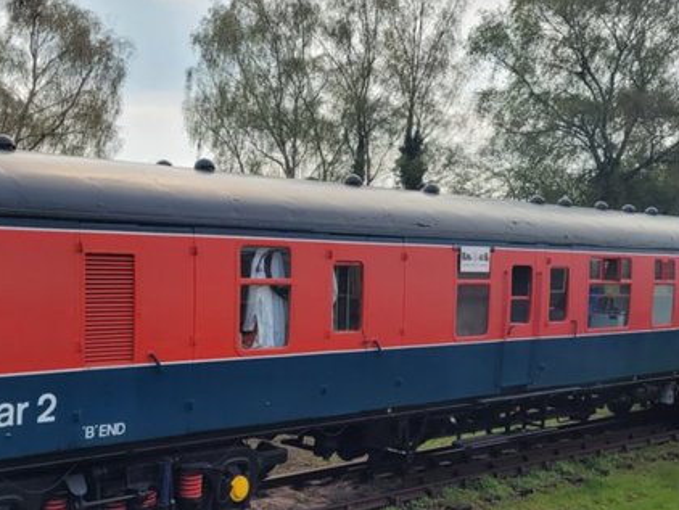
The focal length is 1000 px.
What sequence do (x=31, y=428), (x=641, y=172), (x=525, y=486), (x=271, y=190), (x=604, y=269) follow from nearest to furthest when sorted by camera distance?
(x=31, y=428), (x=271, y=190), (x=525, y=486), (x=604, y=269), (x=641, y=172)

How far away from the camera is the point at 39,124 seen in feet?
90.5

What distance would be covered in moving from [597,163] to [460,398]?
2735cm

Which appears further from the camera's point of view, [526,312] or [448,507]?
[526,312]

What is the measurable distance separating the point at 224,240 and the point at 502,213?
5.40 metres

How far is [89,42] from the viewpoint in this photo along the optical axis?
28.3 m

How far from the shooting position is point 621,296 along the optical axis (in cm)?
1558

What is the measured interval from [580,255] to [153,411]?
7860 millimetres

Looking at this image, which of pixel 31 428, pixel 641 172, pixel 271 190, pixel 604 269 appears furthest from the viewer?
pixel 641 172

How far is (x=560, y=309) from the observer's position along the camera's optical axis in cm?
1437

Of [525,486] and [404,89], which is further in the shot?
[404,89]

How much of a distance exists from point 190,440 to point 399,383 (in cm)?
322

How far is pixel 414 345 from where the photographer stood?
12.0 metres

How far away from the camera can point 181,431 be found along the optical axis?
30.6 feet

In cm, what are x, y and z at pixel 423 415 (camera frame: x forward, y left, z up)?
(1260, -107, -204)

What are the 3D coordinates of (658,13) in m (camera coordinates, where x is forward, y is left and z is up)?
(37.57, -11.53, 8.64)

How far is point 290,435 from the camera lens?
1108 cm

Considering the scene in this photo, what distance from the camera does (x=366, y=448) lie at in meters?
12.4

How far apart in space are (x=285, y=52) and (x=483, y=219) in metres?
27.4

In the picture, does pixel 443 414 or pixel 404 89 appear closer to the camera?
pixel 443 414

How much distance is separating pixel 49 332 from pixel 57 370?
1.10 feet

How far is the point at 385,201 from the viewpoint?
12011 mm

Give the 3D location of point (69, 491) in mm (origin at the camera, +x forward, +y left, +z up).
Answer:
(8711, 2408, -2109)
